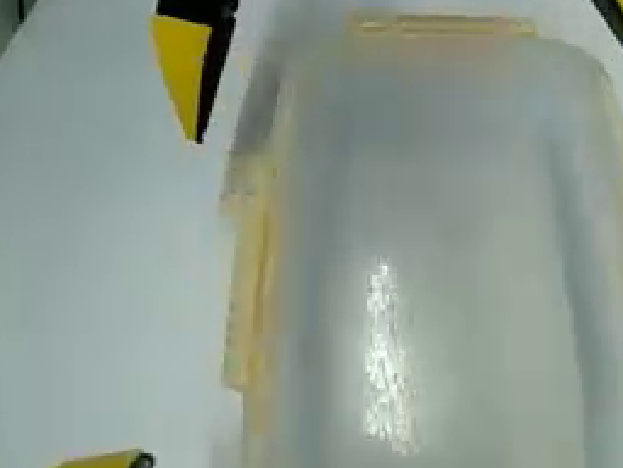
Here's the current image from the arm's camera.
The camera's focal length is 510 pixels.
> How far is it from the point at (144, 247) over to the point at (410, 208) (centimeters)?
12.3 centimeters
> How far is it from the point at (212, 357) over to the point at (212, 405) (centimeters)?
2.0 centimeters
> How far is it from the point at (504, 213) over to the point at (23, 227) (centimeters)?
24.1 centimeters
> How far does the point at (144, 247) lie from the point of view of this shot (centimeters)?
23.1 centimeters
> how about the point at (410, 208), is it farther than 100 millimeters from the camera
yes
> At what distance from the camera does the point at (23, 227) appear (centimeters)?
24.9 centimeters
